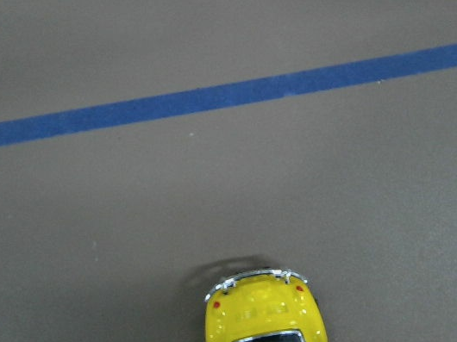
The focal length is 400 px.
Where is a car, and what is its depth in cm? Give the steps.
Location: (265, 328)
Edge pixels: (205, 328), (324, 325)
Apparent size = sqrt((324 - 205)^2 + (328 - 325)^2) = 119 px
Physical size ≈ 4.3 cm
Depth = focal length * physical size / apparent size = 400 * 4.3 / 119 = 14.5 cm
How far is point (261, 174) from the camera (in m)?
0.17
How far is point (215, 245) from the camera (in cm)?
16.8
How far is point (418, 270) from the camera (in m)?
0.17
